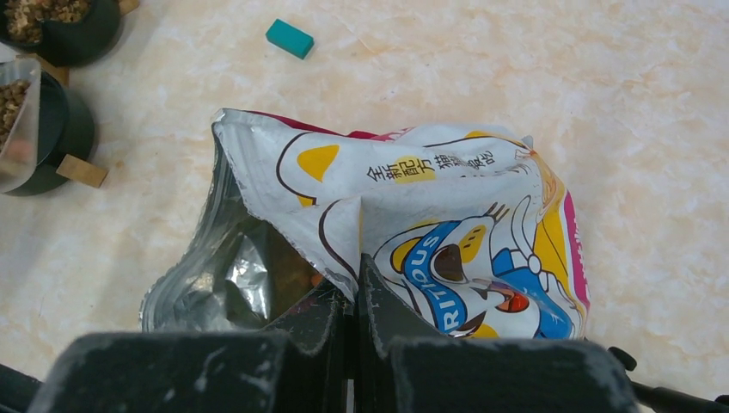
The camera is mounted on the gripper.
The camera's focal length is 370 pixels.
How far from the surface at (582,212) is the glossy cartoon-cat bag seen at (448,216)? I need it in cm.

The distance is about 29.0 centimetres.

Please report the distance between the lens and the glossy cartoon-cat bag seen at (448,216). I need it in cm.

The depth is 18.4 centimetres.

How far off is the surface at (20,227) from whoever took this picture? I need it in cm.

The depth is 38.2 centimetres.

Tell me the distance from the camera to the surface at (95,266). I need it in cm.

Estimated at 37.6 centimetres.

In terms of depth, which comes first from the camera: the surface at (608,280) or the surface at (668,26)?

The surface at (608,280), I think.

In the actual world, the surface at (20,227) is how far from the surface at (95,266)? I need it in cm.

approx 9.3 centimetres

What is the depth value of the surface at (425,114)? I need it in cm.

Its depth is about 42.0 centimetres.

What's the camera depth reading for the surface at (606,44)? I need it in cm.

Estimated at 44.6 centimetres.

